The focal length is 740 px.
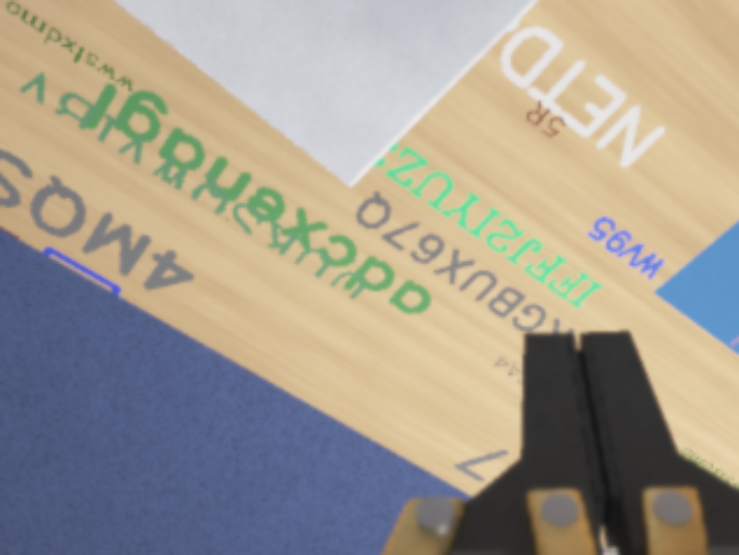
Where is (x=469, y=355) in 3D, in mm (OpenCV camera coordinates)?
(43, 32, 309)

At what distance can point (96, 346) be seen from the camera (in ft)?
4.97

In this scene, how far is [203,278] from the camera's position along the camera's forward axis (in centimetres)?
30.6

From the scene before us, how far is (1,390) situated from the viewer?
1.63 m

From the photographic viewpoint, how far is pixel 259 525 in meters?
1.78

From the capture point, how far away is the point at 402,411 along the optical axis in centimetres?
33.3

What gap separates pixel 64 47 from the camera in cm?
25.6

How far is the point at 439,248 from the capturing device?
0.919ft

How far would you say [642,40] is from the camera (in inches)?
8.72

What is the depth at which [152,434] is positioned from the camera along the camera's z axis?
1.64 meters
